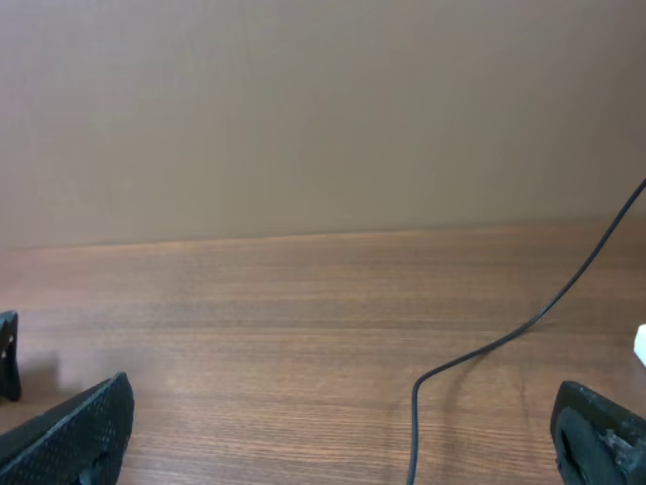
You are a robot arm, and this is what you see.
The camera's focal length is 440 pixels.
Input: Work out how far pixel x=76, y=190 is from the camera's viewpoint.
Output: about 27.7 in
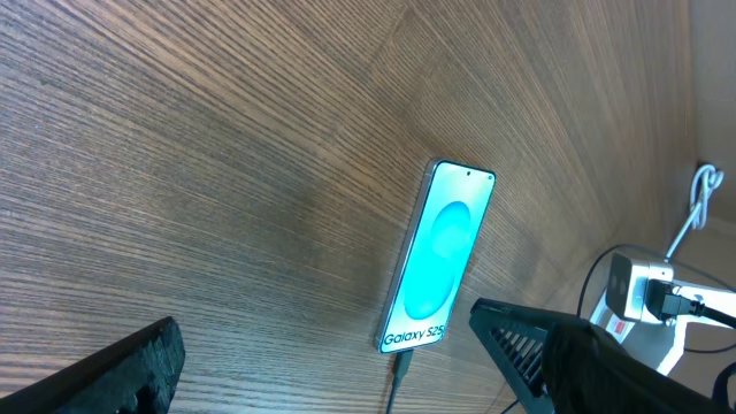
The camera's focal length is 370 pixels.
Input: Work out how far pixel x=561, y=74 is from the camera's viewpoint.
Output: about 12.1 in
